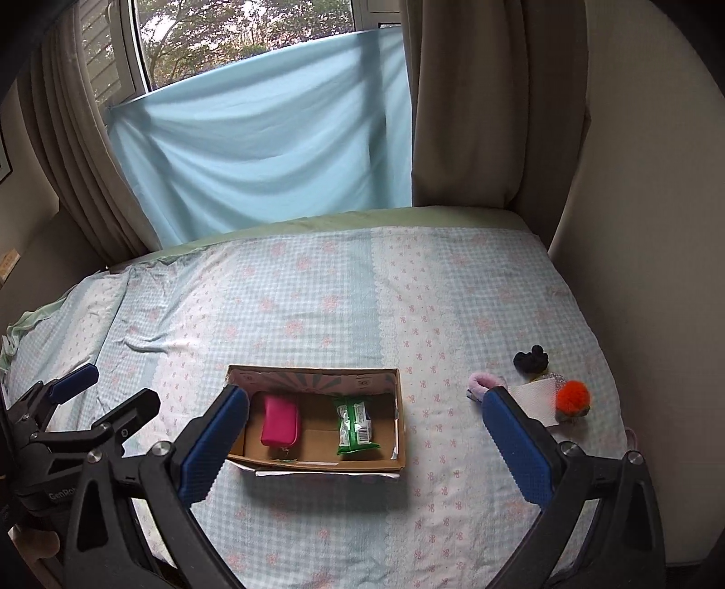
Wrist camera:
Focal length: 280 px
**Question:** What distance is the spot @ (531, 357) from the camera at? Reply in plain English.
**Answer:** 486 mm from the camera.

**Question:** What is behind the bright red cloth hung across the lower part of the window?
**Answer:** The window, but the cloth is light blue.

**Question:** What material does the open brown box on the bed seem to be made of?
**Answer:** Cardboard

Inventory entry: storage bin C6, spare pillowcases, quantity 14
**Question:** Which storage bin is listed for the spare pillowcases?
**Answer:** The spare pillowcases are listed in storage bin C6.

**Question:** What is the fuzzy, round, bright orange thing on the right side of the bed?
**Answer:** It looks like a pom-pom.

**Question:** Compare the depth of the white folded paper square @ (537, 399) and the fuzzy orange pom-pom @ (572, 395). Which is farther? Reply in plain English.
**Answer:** The more distant is the white folded paper square.

